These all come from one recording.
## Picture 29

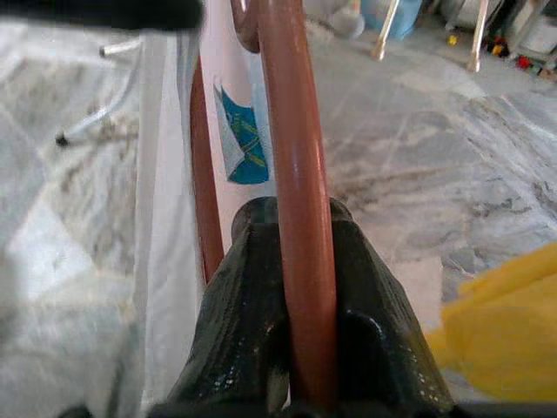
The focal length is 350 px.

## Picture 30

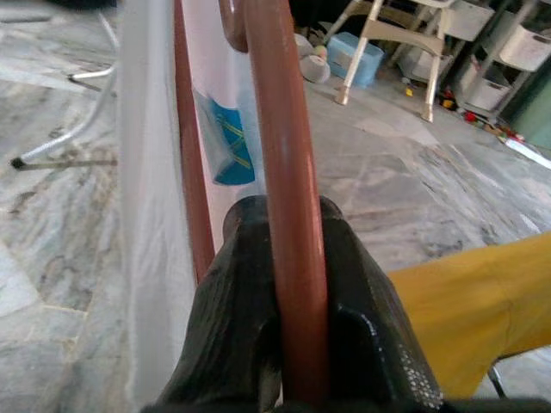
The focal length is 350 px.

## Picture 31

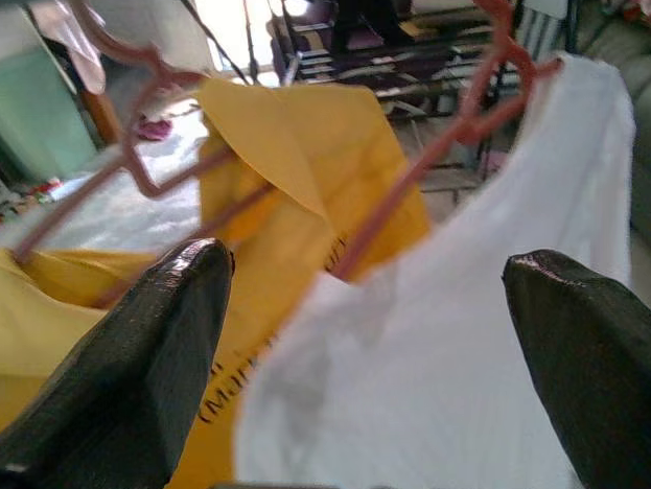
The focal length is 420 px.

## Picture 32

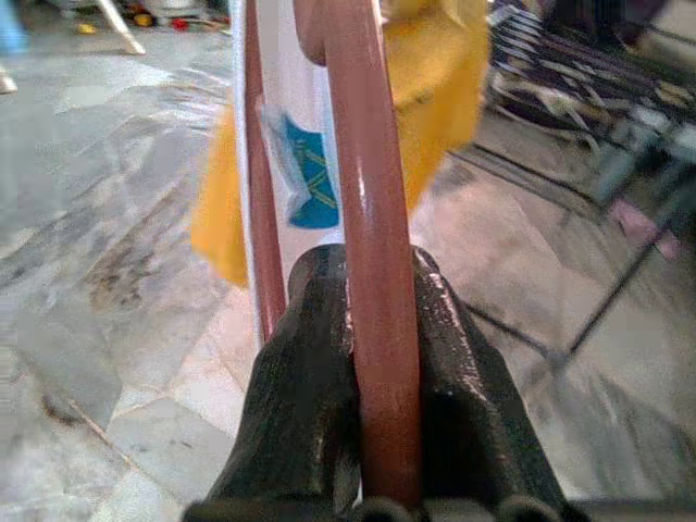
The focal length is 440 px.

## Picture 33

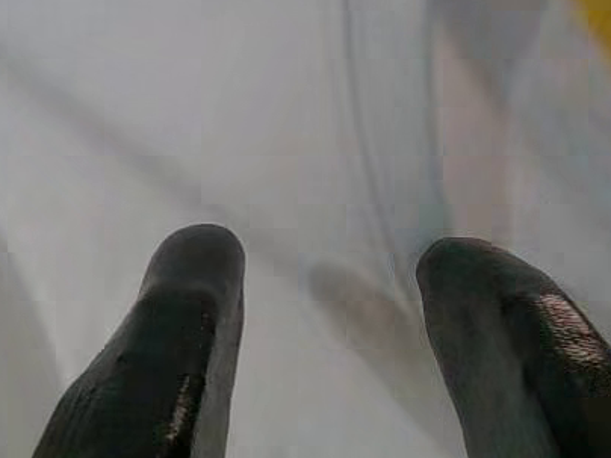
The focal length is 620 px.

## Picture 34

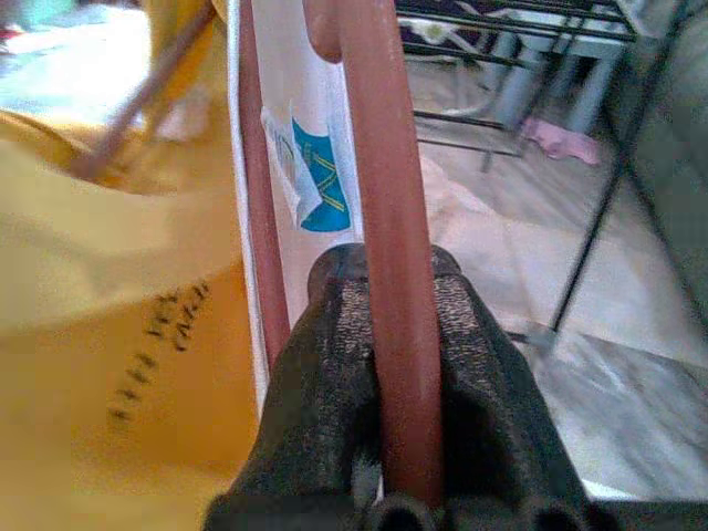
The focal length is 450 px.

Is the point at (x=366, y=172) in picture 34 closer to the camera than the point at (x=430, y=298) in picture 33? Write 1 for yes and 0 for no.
1
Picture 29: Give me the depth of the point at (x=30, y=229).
89.3 centimeters
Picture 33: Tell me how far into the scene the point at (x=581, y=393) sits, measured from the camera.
6.1 centimeters
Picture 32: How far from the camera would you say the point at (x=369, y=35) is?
6.5 centimeters
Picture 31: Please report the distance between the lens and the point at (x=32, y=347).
21.0 centimeters
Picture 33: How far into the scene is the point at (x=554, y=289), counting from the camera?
7.7 centimeters
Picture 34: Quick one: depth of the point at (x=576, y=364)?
89.8 centimeters
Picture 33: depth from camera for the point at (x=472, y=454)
7.9 centimeters
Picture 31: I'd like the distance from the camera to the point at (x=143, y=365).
6.1 centimeters
